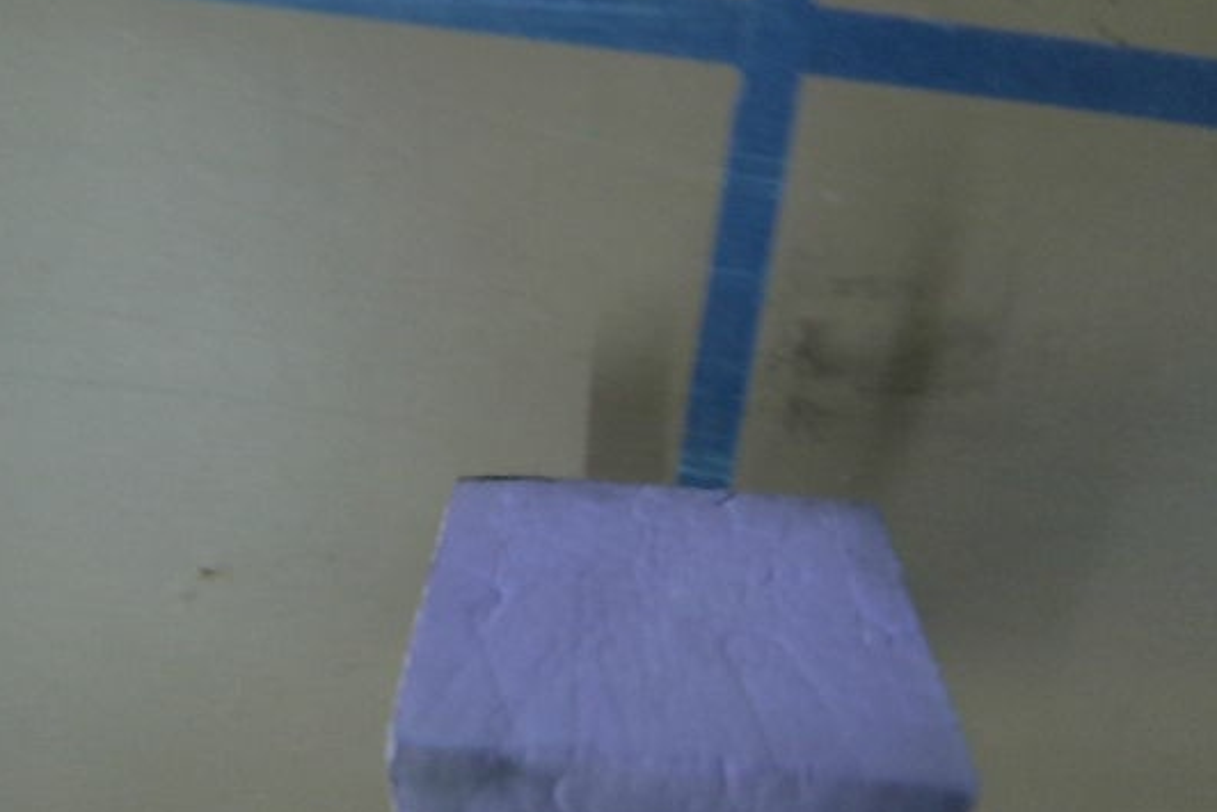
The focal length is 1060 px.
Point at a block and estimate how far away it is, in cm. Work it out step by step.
Location: (678, 737)
Edges: (390, 734), (961, 734)
Span in the image = 961 − 390 = 571 px
Physical span ≈ 6.7 cm
Depth = focal length × physical span / span in the image = 1060 × 6.7 / 571 = 12.4 cm
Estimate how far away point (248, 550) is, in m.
0.204
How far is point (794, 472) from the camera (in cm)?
19.0
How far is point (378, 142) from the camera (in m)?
0.173
